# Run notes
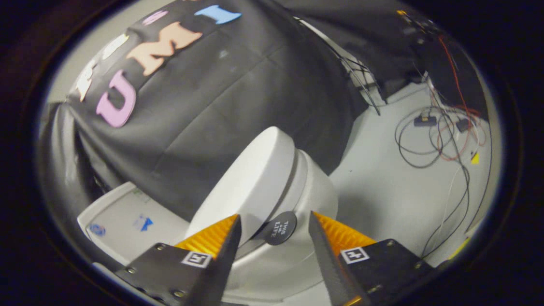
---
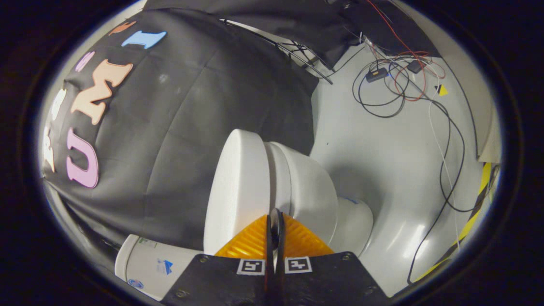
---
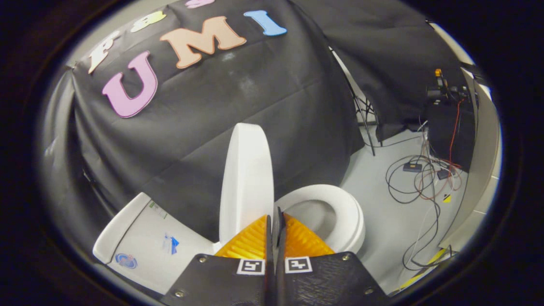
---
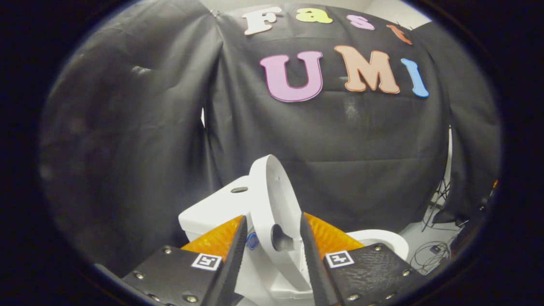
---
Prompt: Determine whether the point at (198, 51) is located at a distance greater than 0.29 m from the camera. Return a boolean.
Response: True

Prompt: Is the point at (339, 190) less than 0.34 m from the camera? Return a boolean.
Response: False

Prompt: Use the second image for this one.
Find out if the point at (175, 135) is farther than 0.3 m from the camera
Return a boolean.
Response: True

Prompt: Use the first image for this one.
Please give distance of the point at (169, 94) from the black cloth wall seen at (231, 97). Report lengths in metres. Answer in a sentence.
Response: My estimate is 0.311 m.

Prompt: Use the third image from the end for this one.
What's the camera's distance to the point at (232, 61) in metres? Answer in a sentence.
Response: The camera is 0.621 m from the point at (232, 61).

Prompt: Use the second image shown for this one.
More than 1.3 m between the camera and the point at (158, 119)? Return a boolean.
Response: False

